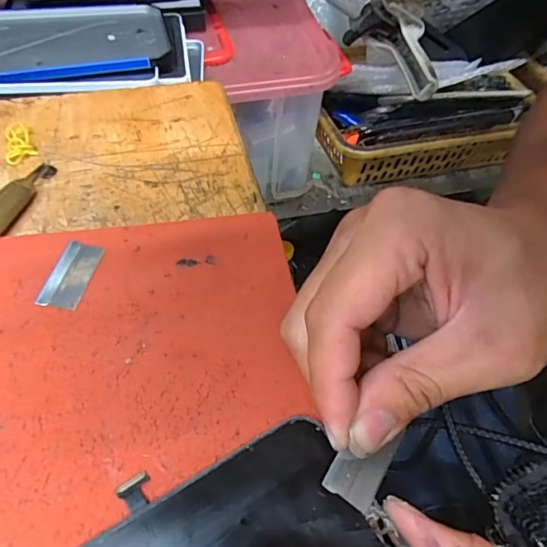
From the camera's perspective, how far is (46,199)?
10.22 inches

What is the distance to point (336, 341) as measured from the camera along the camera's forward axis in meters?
0.159

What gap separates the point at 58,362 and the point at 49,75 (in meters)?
0.240

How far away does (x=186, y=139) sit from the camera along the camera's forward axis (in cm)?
30.2

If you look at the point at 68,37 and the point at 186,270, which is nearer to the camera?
the point at 186,270

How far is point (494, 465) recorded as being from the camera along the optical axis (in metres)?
0.247

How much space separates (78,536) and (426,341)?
0.449 ft

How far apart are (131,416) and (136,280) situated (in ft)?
0.218

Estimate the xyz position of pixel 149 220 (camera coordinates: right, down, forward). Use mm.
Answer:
(-67, -28, 255)

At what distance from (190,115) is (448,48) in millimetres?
401

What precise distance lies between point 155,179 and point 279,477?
7.15 inches

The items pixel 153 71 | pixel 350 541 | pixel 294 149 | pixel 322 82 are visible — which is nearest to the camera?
pixel 350 541

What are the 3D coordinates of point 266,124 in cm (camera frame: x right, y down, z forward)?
(-0.8, -14.5, 47.7)

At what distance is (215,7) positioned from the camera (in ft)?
1.555

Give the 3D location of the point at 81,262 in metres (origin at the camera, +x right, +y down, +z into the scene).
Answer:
(-0.092, -0.005, 0.223)

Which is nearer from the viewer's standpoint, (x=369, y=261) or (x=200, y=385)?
(x=369, y=261)

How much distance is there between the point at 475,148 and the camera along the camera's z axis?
1.830 ft

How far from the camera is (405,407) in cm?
16.8

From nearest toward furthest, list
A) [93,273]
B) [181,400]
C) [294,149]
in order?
[181,400] < [93,273] < [294,149]

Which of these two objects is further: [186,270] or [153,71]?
[153,71]

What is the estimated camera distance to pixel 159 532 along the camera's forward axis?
0.496 ft

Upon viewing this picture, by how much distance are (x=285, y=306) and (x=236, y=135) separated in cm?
13.8

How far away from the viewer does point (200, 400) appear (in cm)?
18.6
